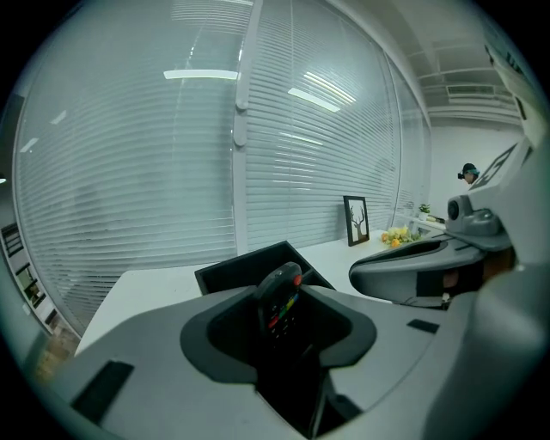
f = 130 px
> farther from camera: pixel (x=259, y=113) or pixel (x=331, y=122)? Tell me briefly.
I think pixel (x=331, y=122).
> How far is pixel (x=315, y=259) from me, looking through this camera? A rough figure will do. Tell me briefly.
That's 40 cm.
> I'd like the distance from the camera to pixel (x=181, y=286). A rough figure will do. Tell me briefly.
25 cm, roughly.
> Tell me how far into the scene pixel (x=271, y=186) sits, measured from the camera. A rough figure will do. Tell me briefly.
Around 39 cm.
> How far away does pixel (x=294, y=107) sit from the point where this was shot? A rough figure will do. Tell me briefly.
It's roughly 34 cm from the lens.
